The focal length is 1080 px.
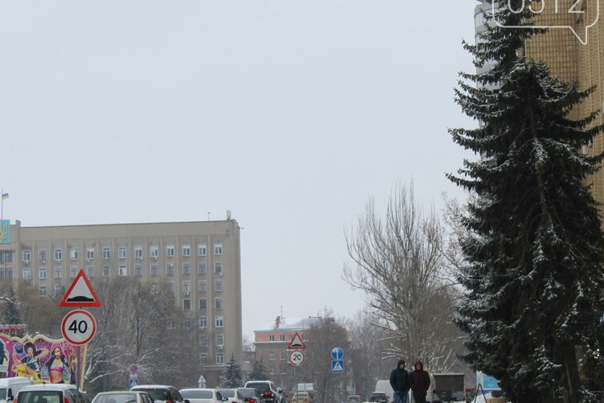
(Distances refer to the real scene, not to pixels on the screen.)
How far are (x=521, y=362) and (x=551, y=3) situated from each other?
27.5 m

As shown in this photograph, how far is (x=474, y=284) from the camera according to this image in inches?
1558

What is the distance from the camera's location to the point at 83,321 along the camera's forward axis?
18381 millimetres

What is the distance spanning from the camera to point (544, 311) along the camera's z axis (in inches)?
1214

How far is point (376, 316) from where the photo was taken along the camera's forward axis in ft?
224

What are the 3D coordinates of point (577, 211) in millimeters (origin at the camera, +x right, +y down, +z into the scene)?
(8125, 285, 31875)

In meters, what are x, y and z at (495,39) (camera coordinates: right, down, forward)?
(5.98, -5.01, 33.53)

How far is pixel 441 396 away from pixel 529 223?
28184 millimetres

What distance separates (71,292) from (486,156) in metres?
18.6

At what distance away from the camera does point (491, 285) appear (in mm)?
32648

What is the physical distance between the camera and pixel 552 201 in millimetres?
31931

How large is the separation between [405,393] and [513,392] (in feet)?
15.2

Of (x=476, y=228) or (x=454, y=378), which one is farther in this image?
(x=454, y=378)

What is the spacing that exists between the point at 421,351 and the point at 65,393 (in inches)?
1498

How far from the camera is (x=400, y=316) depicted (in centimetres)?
5967

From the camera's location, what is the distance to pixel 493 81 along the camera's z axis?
33722 millimetres

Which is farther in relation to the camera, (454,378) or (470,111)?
(454,378)

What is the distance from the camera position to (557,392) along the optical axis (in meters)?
29.9

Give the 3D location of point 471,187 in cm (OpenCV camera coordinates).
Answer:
(514, -41, 3281)

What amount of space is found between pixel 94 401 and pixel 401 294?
31.4 metres

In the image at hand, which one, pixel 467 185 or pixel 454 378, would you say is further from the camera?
pixel 454 378
